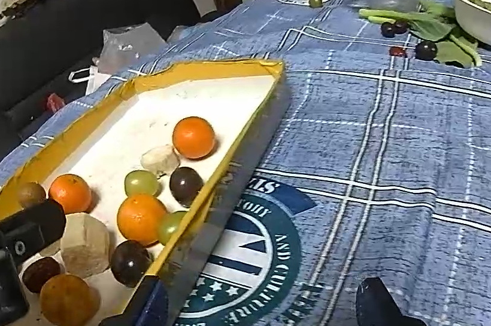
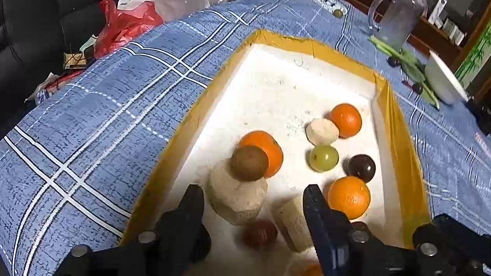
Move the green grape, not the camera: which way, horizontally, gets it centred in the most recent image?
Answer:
Left.
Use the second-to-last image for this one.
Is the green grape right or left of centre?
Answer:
Left.
